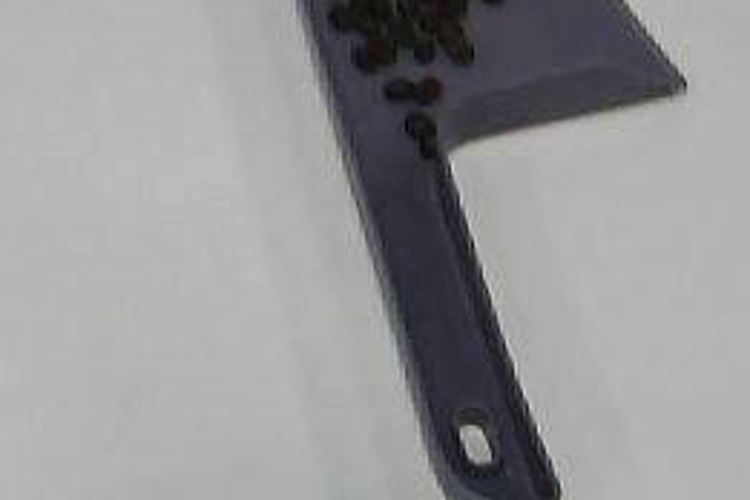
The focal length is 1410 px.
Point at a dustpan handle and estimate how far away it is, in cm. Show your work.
Position in the image: (469, 349)
Endpoints: (403, 357), (498, 324)
Size in pixels = sqrt((498 - 403)^2 + (357 - 324)^2) = 101 px
Real size ≈ 3.0 cm
Distance from the camera = focal length * real size / size in pixels = 1410 * 3.0 / 101 = 41.9 cm
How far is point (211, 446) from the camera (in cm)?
40.6
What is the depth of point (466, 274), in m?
0.431
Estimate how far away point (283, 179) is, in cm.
45.6
